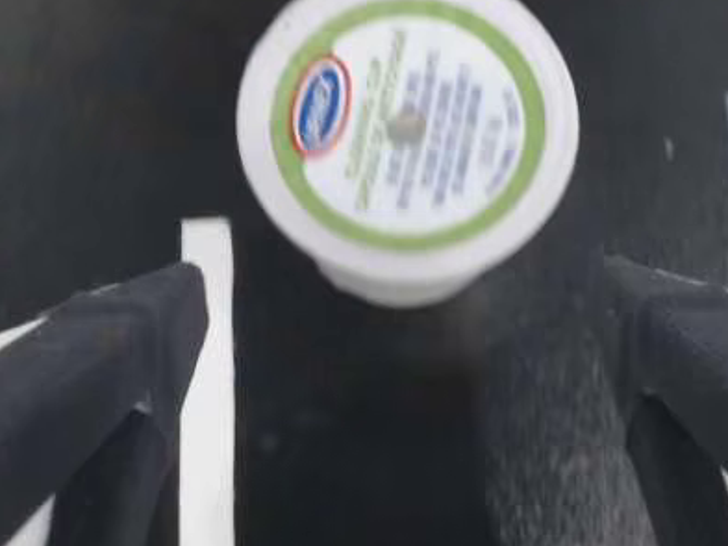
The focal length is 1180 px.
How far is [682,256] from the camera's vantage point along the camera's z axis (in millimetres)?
204

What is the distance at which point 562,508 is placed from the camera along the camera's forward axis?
0.193 meters

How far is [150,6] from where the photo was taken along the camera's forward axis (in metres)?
0.220

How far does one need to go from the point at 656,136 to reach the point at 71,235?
0.105 m

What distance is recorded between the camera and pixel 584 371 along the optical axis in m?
0.199

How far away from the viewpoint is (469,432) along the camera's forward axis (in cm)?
19.7

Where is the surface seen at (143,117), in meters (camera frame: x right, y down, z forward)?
(-0.040, -0.028, 0.214)

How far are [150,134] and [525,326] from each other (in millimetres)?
75

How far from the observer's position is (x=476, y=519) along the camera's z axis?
0.193m

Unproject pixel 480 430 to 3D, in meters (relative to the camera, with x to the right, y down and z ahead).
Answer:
(0.019, 0.026, 0.197)

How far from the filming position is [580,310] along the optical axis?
0.202 meters

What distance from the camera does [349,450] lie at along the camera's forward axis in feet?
0.646

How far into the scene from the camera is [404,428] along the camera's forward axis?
0.198m

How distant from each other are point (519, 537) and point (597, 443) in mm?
20

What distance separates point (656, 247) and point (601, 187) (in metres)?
0.014

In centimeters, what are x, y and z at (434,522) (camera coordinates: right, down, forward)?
(1.1, 4.1, 19.3)

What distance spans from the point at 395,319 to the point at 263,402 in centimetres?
2.6

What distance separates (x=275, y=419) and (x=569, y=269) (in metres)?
0.057
